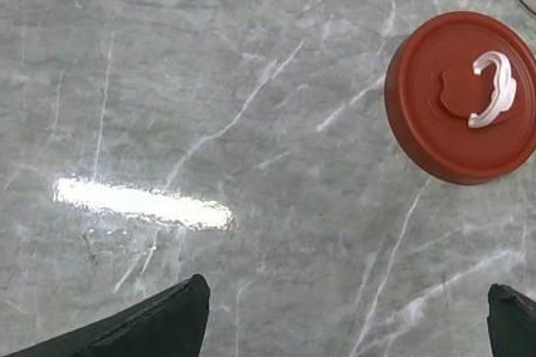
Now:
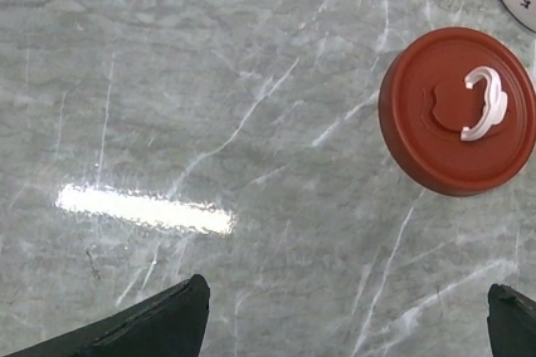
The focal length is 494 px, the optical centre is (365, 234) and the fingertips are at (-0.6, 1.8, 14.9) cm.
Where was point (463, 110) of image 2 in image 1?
[471, 96]
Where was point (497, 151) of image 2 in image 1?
[505, 139]
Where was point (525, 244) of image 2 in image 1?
[532, 234]
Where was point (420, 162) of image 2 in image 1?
[427, 149]
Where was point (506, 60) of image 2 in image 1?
[515, 47]
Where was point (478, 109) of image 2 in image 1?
[487, 96]
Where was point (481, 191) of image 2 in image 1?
[488, 179]
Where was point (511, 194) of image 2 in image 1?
[518, 183]
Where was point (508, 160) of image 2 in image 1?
[517, 148]
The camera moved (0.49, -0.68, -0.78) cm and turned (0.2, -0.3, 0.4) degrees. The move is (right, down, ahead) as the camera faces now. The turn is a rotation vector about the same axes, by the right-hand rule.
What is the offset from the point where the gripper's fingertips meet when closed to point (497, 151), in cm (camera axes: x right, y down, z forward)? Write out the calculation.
Same point in image 1: (505, 139)
Lens distortion: small, but there's too little parallax to triangulate reliably
Depth by eye ~ 34.1 cm
Right of the camera = (x - centre x) * depth / focal length = (497 - 365) * 34.1 / 494 = 9.1 cm
Down from the camera = (y - centre y) * depth / focal length = (151 - 234) * 34.1 / 494 = -5.7 cm
From the fingertips = (right, down, depth) - fingertips = (9.1, -5.7, 34.1) - (-0.6, 1.8, 14.9) = (9.7, -7.5, 19.2) cm
Between the fingers? no
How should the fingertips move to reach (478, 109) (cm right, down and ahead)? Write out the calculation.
Same point in image 1: (487, 96)
Lens distortion: small, but there's too little parallax to triangulate reliably
Depth by eye ~ 33.4 cm
Right of the camera = (x - centre x) * depth / focal length = (478 - 365) * 33.4 / 494 = 7.6 cm
Down from the camera = (y - centre y) * depth / focal length = (109 - 234) * 33.4 / 494 = -8.5 cm
From the fingertips = (right, down, depth) - fingertips = (7.6, -8.5, 33.4) - (-0.6, 1.8, 14.9) = (8.2, -10.3, 18.5) cm
Between the fingers? no
